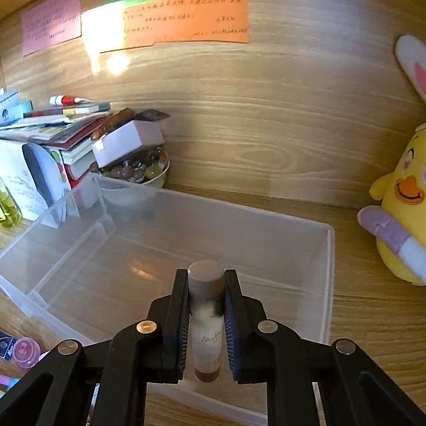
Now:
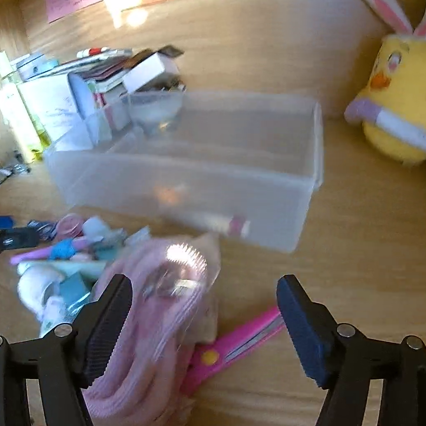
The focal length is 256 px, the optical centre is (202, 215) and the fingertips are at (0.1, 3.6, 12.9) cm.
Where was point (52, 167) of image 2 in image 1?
out of view
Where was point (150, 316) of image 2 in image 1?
out of view
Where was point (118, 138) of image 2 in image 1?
[84, 227]
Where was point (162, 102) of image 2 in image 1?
[136, 189]
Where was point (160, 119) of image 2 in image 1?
[135, 203]
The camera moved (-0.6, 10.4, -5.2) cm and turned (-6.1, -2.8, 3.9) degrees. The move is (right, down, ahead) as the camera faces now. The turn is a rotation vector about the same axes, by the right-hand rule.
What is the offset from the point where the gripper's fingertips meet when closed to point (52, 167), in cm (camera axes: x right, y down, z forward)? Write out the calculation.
Match in image 1: out of view, so can't triangulate
Depth by eye: about 22.8 cm
Right of the camera: about -15.5 cm
Down from the camera: about -5.0 cm
From the fingertips = (right, down, depth) - fingertips = (-15.5, -5.0, 22.8) - (0.1, 3.6, 12.9) = (-15.6, -8.6, 9.9) cm
Between the fingers? no
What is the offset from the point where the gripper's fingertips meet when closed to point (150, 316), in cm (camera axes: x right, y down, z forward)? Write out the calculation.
Match in image 1: out of view, so can't triangulate
Depth by eye: about 12.6 cm
Right of the camera: about -2.7 cm
Down from the camera: about 5.3 cm
From the fingertips = (right, down, depth) - fingertips = (-2.7, 5.3, 12.6) - (0.1, 3.6, 12.9) = (-2.8, 1.7, -0.3) cm
Between the fingers? maybe
